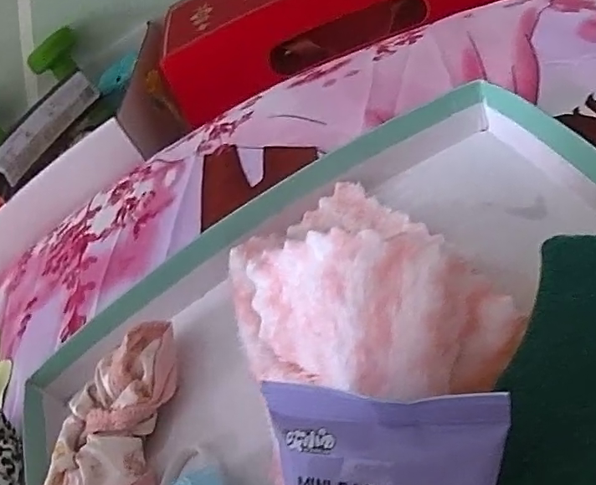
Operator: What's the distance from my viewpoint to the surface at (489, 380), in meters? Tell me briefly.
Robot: From the lens, the surface at (489, 380) is about 0.143 meters away.
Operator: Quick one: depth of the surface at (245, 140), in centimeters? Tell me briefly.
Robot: The distance from the camera to the surface at (245, 140) is 35.8 centimeters.
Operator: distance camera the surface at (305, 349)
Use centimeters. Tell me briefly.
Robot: The z-distance from the camera to the surface at (305, 349) is 17.5 centimeters.
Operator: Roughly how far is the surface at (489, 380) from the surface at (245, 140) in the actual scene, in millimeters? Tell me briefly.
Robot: Between the surface at (489, 380) and the surface at (245, 140), the distance is 261 millimeters.
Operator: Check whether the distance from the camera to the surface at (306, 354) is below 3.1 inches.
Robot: No.
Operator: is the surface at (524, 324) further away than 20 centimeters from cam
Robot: No.
